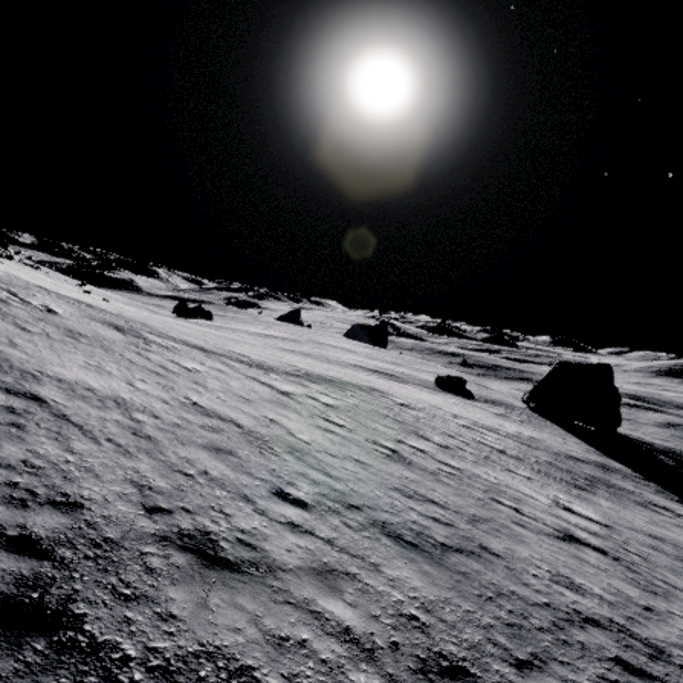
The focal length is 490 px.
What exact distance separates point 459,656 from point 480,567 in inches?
120

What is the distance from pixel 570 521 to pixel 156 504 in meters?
12.3

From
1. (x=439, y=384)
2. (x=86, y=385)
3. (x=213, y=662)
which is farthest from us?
(x=439, y=384)

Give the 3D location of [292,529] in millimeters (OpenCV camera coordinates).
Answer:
(-840, 3264, 9075)

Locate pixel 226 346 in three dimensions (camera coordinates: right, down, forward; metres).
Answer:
(-6.51, 0.18, 28.39)

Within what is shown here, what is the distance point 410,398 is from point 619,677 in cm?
2228

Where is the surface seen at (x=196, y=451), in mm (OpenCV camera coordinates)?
(-3054, 2286, 10794)

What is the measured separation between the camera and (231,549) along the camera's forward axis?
788 centimetres

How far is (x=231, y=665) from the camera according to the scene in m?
5.86

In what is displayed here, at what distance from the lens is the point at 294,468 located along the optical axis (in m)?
11.7

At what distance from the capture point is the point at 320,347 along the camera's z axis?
56690 mm

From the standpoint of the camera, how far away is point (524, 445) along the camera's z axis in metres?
26.4

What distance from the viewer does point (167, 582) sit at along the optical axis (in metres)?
6.75

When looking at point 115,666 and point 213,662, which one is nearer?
point 115,666

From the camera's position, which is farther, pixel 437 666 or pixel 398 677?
pixel 437 666

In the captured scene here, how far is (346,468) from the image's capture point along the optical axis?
13.0m

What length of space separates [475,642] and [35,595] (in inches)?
234

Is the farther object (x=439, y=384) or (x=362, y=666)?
(x=439, y=384)

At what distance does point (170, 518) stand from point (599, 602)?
866cm

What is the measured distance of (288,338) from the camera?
6181 cm

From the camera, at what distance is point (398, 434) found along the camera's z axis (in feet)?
60.6

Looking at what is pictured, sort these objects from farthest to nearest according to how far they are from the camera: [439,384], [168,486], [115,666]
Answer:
[439,384] > [168,486] > [115,666]

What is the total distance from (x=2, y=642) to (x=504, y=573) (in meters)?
8.45
